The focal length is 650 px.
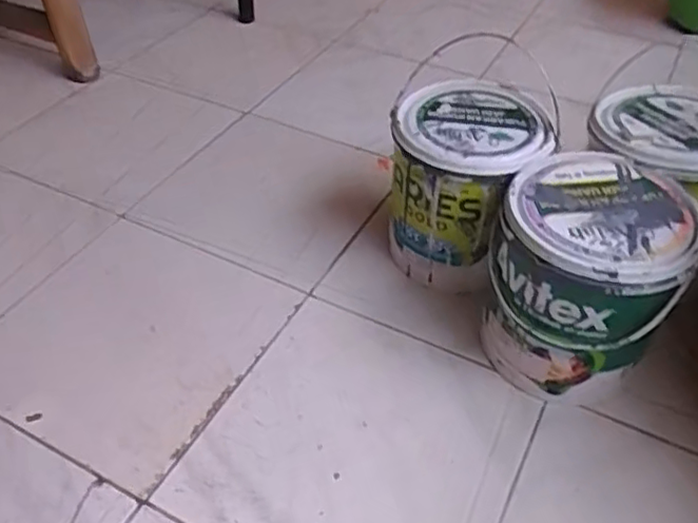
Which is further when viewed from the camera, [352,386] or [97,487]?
[352,386]

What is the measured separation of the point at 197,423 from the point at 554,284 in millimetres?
377

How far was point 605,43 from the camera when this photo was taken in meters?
1.325

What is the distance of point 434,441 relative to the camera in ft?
2.139

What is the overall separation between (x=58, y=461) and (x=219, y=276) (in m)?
0.274

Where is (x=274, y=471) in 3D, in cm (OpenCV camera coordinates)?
(-7.1, 20.1, 62.4)

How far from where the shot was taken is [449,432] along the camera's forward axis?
65.8cm

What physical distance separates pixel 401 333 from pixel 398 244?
0.114m

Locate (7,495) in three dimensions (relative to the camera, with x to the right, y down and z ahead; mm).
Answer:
(-320, 219, 613)

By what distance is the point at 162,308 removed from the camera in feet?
2.529

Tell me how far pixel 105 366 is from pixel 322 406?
24.6 cm

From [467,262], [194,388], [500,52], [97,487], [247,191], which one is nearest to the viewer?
[97,487]

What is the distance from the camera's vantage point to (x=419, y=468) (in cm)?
63.0

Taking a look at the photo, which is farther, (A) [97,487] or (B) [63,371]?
(B) [63,371]

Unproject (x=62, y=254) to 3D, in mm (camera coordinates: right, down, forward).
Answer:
(-368, -9, 839)

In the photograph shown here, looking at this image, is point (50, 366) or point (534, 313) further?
point (50, 366)

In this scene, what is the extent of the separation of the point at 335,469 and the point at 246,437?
98 millimetres

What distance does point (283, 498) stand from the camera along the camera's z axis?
1.985 ft

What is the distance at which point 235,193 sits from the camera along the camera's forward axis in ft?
3.285

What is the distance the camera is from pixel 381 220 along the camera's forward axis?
0.878 m

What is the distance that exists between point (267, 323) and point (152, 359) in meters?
0.132

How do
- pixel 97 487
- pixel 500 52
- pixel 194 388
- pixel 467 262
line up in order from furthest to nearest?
1. pixel 500 52
2. pixel 467 262
3. pixel 194 388
4. pixel 97 487

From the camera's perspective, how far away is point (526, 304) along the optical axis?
624 millimetres
